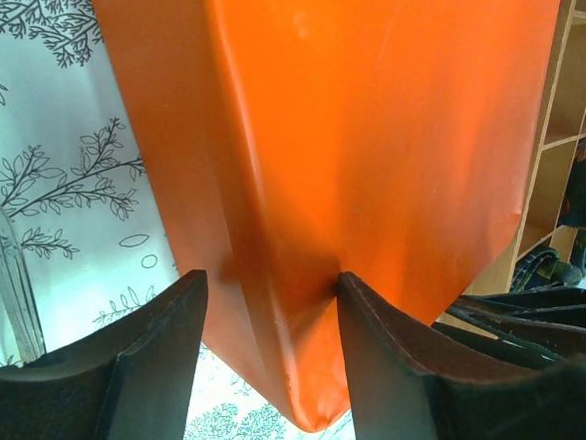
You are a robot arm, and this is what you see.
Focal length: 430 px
Let me know the depth of pixel 300,45. -> approx. 10.7 cm
Of pixel 424,48 and pixel 166,135, which one is farther from the camera? -> pixel 424,48
Looking at this photo, would you say pixel 256,39 is nearer to the camera than pixel 96,250? (Y/N) -> Y
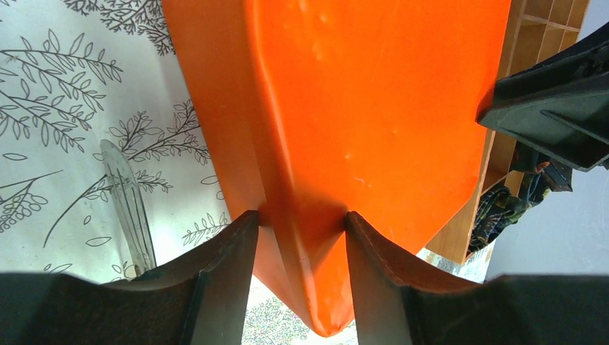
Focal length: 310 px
Let me know the depth of pixel 426,139. -> approx. 17.3 cm
Of pixel 577,269 and pixel 263,198, which one is farther from the camera? -> pixel 577,269
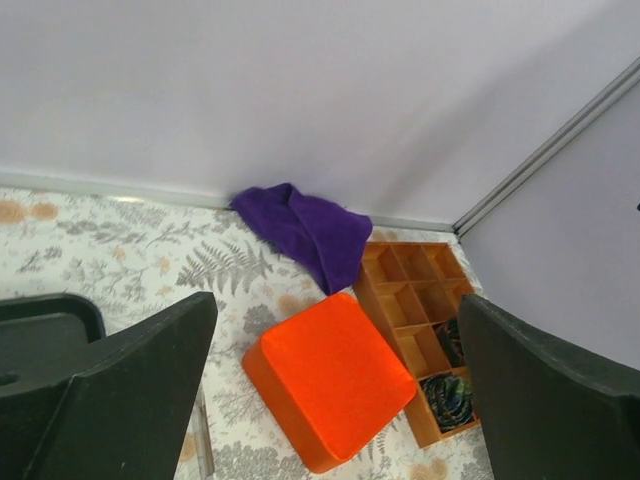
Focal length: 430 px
Let me know the depth of pixel 95,446. -> approx. 8.0 cm
Of pixel 266,440 and pixel 145,157, which one is farther from the camera? -> pixel 145,157
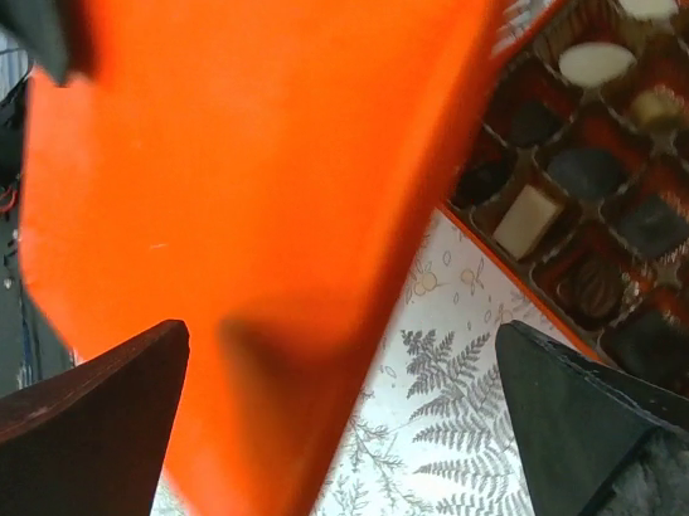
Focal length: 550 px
Let me know the depth of pixel 299,125. -> approx. 12.7 cm
Of pixel 185,175 and pixel 326,418, which one is farther from the camera? -> pixel 185,175
